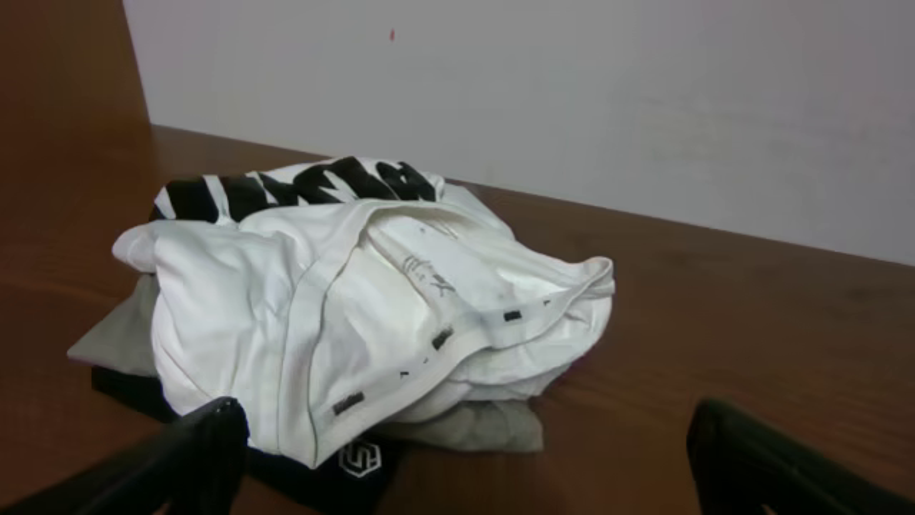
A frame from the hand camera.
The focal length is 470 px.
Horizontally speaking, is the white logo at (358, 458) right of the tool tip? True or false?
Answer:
False
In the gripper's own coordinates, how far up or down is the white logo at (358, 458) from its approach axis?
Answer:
125 mm down
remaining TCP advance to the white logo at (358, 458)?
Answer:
98 mm
